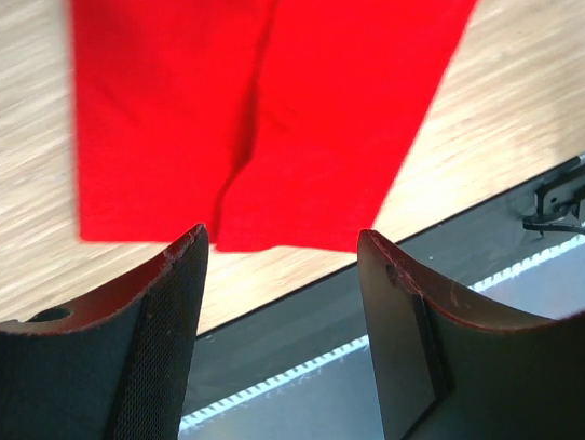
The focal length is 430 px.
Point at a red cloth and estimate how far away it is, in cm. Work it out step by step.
Location: (262, 61)
Edges: (75, 85), (436, 85)
Apparent size = 436 - 75 = 361 px
True size ≈ 22.3 cm
Depth = focal length × true size / apparent size = 430 × 22.3 / 361 = 26.6 cm
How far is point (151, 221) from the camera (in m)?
0.29
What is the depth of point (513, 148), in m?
0.34
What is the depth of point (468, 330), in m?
0.06
